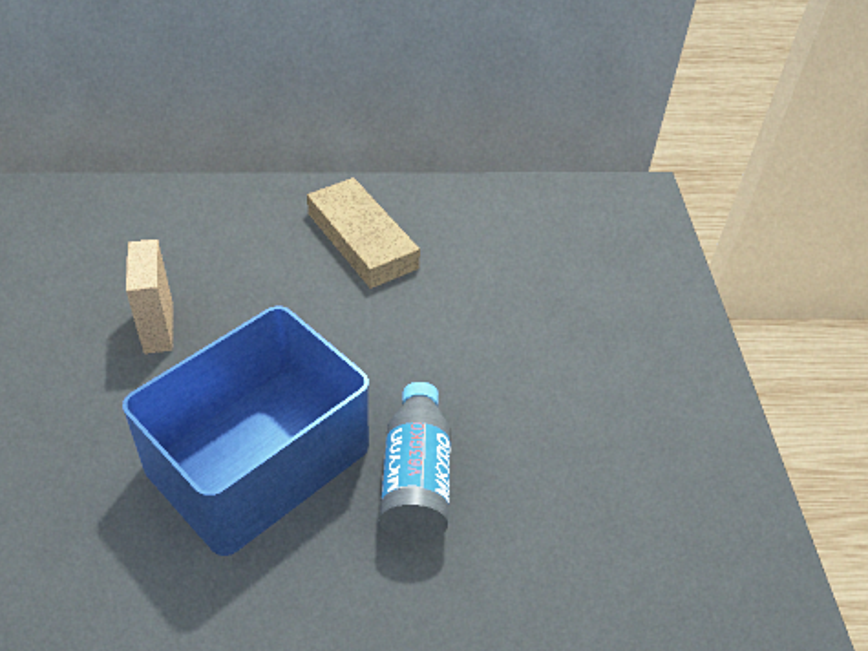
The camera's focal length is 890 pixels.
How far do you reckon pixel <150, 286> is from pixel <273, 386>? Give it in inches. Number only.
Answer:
5.5
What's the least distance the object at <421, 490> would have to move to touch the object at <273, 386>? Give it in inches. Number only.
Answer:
0.6
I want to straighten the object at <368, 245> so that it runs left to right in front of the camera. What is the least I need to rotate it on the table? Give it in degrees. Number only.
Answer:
57
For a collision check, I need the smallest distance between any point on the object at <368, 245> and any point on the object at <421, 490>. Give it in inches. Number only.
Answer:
6.1
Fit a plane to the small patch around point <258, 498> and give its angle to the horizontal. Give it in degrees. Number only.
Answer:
90
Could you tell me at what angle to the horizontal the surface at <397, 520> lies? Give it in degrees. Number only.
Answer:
90
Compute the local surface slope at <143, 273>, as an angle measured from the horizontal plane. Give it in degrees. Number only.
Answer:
0
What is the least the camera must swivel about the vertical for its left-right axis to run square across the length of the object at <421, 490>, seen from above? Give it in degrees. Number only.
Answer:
1
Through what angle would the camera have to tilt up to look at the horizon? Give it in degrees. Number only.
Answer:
47
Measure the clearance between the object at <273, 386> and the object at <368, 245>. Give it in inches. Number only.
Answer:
5.1
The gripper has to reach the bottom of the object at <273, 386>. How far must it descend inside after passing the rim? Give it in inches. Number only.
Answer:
3.3
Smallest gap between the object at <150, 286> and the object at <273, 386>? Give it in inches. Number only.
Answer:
3.5
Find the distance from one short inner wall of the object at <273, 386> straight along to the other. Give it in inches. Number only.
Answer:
6.1
